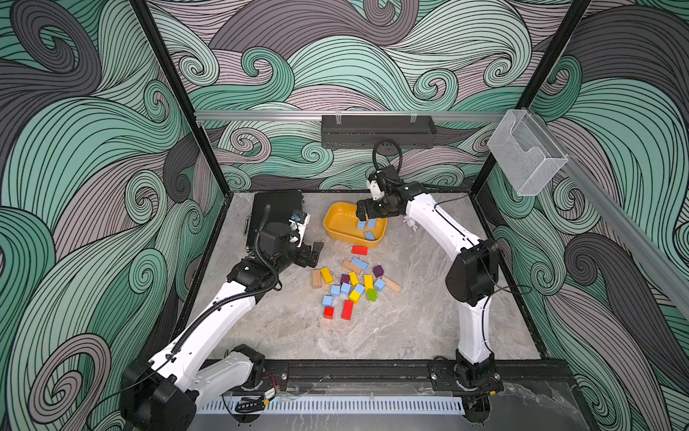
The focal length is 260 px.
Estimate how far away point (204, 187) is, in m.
1.094
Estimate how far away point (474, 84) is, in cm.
90.5
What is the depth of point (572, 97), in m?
0.761
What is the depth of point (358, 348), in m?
0.799
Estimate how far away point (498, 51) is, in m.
0.820
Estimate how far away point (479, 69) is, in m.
0.864
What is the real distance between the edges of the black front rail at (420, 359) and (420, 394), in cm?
8.6
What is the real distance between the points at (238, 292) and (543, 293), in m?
0.958
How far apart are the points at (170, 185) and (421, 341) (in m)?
0.962
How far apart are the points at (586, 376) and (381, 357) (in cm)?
55.5
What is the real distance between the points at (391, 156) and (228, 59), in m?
0.705
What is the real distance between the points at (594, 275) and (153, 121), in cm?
132.6
